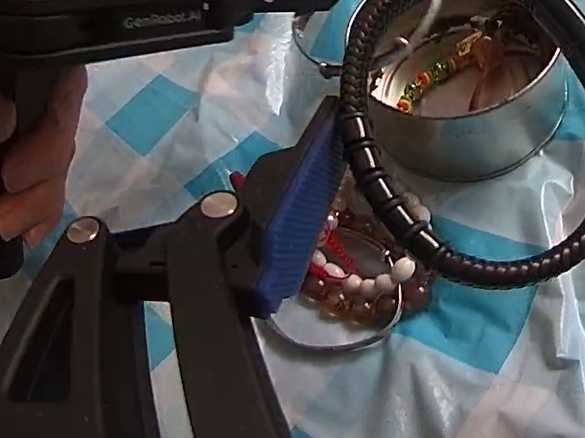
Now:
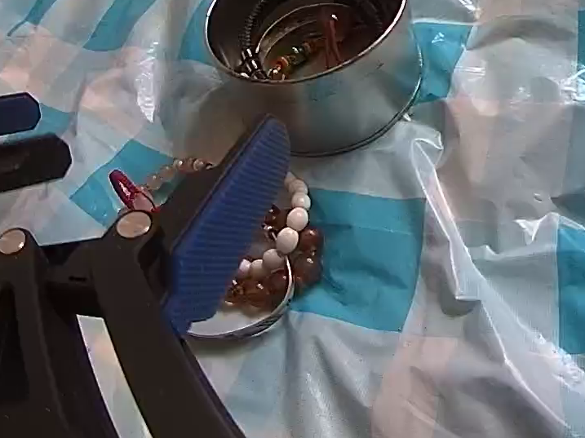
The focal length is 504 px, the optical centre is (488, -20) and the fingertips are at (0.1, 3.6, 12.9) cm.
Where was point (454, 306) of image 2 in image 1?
[553, 361]
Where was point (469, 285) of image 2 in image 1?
[572, 341]
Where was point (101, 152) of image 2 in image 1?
[222, 141]
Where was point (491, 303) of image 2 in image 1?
out of view
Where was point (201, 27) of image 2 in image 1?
[341, 26]
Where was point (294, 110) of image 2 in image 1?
[429, 129]
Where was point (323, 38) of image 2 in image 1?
[469, 57]
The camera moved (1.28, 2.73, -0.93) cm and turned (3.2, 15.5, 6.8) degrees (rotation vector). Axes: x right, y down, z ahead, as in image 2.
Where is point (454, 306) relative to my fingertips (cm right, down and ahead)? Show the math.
Same point in image 1: (553, 361)
Lens distortion: too large to triangulate
Depth ≈ 13.6 cm
Right of the camera ≈ -1.1 cm
Down from the camera ≈ 10.4 cm
From the fingertips = (right, down, depth) - fingertips = (-1.1, 10.4, 13.6) - (0.1, 3.6, 12.9) = (-1.2, 6.8, 0.7) cm
Between the fingers? no
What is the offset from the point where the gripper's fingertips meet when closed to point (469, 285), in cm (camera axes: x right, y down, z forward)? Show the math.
Same point in image 1: (572, 341)
Lens distortion: too large to triangulate
Depth ≈ 14.5 cm
Right of the camera ≈ -0.6 cm
Down from the camera ≈ 10.1 cm
From the fingertips = (right, down, depth) - fingertips = (-0.6, 10.1, 14.5) - (0.1, 3.6, 12.9) = (-0.7, 6.5, 1.6) cm
Between the fingers? no
